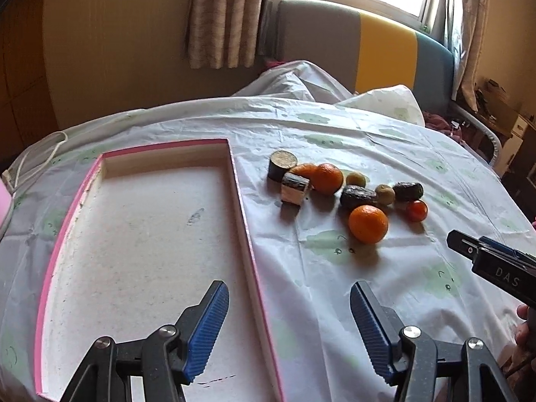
**Question:** Ignore everything else; how wide is the orange located at (367, 220) (centimetres)? No need to be exact.
**Answer:** About 4 centimeters, judging by the image.

**Question:** How far from the camera would you say the pink-rimmed tray is (centimetres)? No need to be exact.
**Answer:** It's roughly 21 centimeters from the lens.

**Question:** Between the tomato and the orange located at (367, 220), which is further from where the shot was taken?
**Answer:** The tomato, I'd say.

